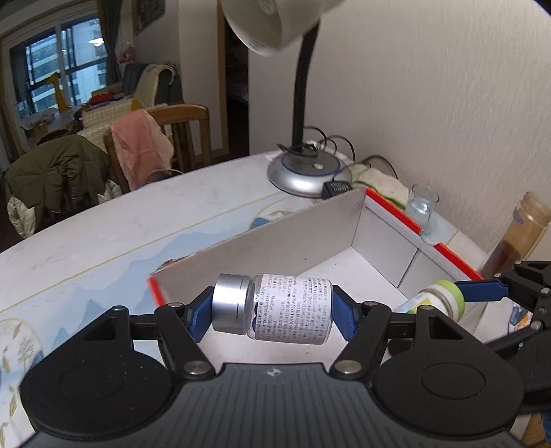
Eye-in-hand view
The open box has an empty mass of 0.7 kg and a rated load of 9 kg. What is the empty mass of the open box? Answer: 0.7 kg
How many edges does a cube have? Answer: 12 edges
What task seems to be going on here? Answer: Cylindrical items seem to be getting moved into or out of an open box on a table.
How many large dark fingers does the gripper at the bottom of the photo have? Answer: The gripper has two large dark fingers.
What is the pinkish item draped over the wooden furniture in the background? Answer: It is a piece of cloth, draped over a wooden chair.
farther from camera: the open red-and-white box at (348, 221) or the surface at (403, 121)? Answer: the surface at (403, 121)
